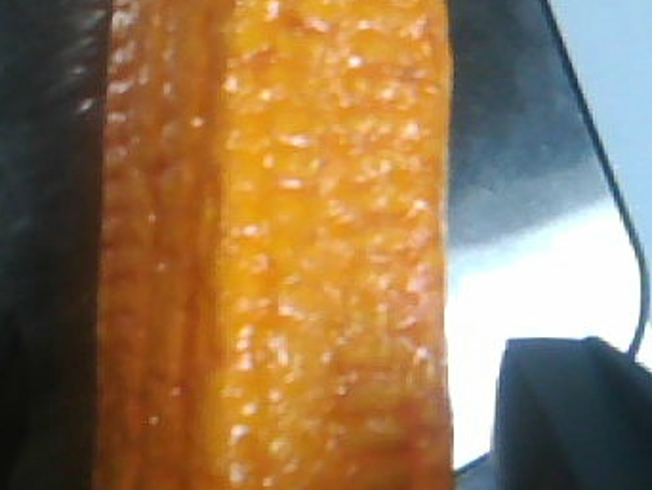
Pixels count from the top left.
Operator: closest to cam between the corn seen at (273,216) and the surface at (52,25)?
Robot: corn seen at (273,216)
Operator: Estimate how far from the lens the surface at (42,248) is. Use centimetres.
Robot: 13.0
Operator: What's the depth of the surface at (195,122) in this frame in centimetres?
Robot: 9.4
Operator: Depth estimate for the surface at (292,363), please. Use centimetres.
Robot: 9.0
